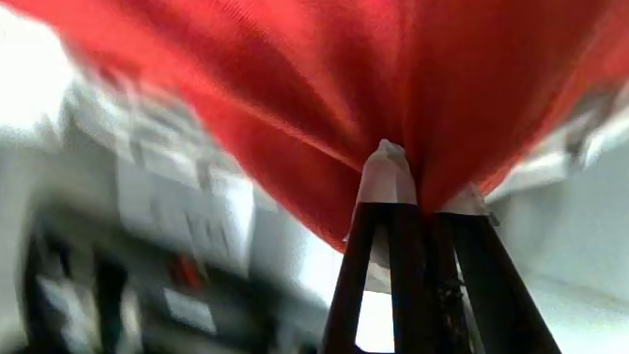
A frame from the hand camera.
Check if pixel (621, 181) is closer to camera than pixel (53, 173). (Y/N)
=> N
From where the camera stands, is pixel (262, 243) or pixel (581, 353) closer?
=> Comparing pixel (262, 243) and pixel (581, 353), the smaller distance from the camera belongs to pixel (262, 243).
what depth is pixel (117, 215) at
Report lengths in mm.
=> Pixel (117, 215) appears at a camera distance of 425 mm.
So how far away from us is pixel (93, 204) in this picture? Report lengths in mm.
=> From the viewpoint of this photo, pixel (93, 204) is 430 mm away.
